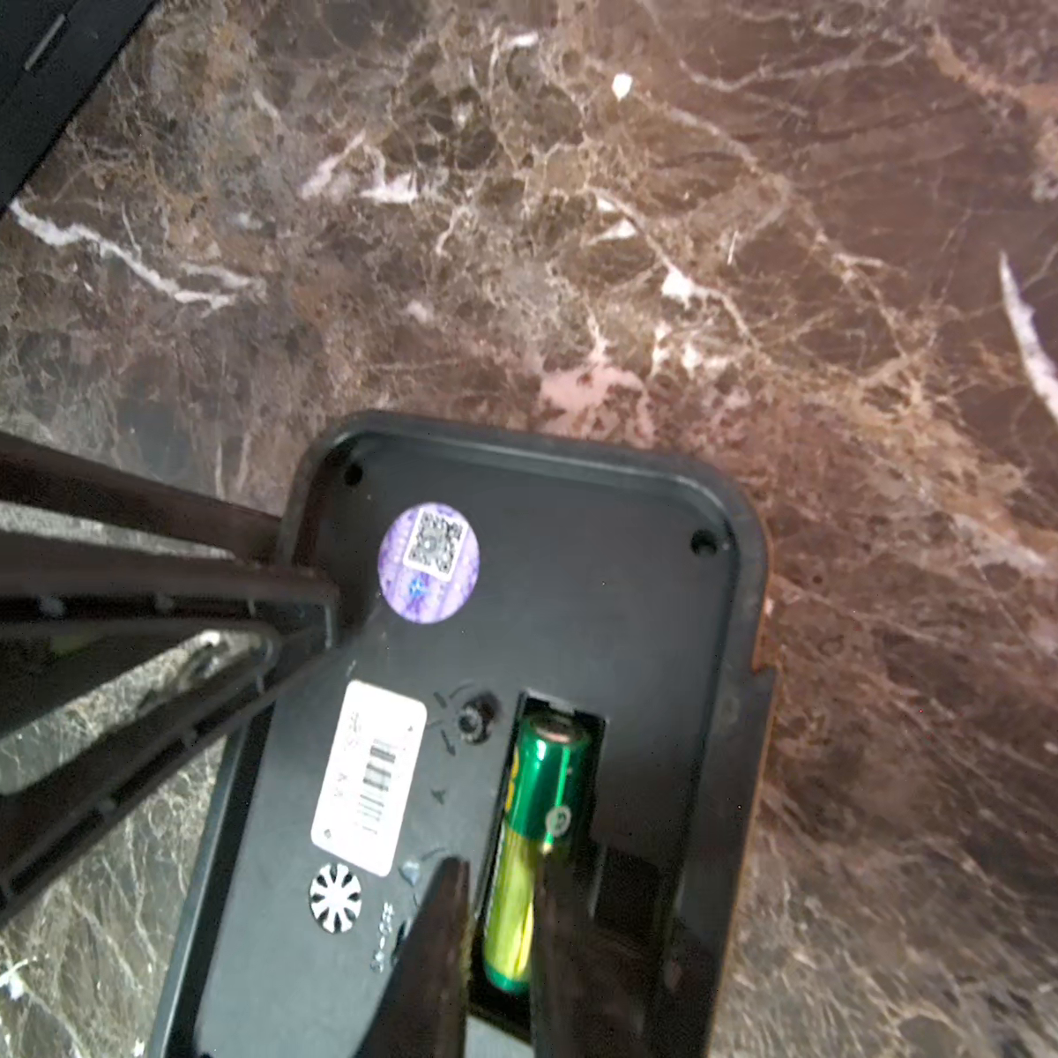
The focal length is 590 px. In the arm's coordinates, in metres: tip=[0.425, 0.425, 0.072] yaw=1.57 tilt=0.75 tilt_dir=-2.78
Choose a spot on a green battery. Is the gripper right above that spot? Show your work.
Green battery: pixel (551, 751)
Spot straight below the gripper: (521, 859)
Offset right in the image ~ 0.007 m
Offset up in the image ~ 0.018 m
Image right, in the arm's axes = (cos(yaw), sin(yaw)) = (cos(1.57), sin(1.57)) = (0.001, 1.000)
Image up, in the arm's axes = (-sin(yaw), cos(yaw)) = (-1.000, 0.001)
Move = offset right * image right + offset up * image up = 0.007 * (0.001, 1.000) + 0.018 * (-1.000, 0.001) = (-0.018, 0.007) m
New position = tip + move = (0.425, 0.425) + (-0.018, 0.007) = (0.407, 0.432) m
Distance to move = sqrt((-0.018)**2 + 0.007**2) = 0.019 m
Lined up (within 0.02 m)? 0.019 < 0.02, so yes
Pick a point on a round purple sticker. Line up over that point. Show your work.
Round purple sticker: pixel (428, 556)
Spot straight below the gripper: (521, 859)
Offset right in the image ~ -0.019 m
Offset up in the image ~ 0.053 m
Image right, in the arm's axes = (cos(yaw), sin(yaw)) = (cos(1.57), sin(1.57)) = (0.001, 1.000)
Image up, in the arm's axes = (-sin(yaw), cos(yaw)) = (-1.000, 0.001)
Move = offset right * image right + offset up * image up = -0.019 * (0.001, 1.000) + 0.053 * (-1.000, 0.001) = (-0.053, -0.019) m
New position = tip + move = (0.425, 0.425) + (-0.053, -0.019) = (0.372, 0.406) m
Distance to move = sqrt((-0.053)**2 + (-0.019)**2) = 0.056 m
Lined up before moving (within 0.02 m)? 0.056 >= 0.02, so no
